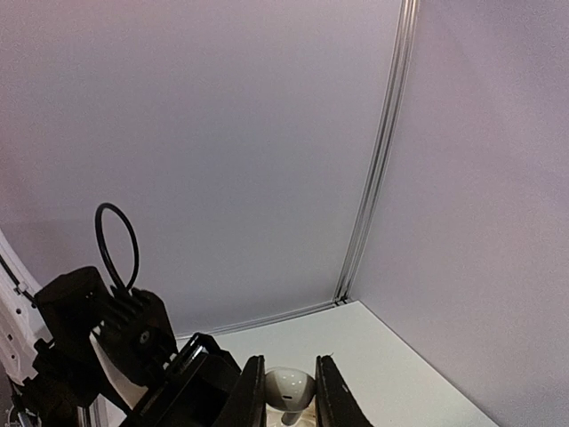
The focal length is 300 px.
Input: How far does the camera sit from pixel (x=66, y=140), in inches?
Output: 15.8 in.
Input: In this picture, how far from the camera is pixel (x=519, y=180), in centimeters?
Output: 45.8 cm.
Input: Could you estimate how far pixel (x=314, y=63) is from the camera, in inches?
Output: 22.9 in.
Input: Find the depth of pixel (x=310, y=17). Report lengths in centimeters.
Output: 52.9 cm.
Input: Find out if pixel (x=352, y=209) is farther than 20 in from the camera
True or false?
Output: True.
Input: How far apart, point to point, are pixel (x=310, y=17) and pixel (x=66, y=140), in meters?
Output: 0.516 m.
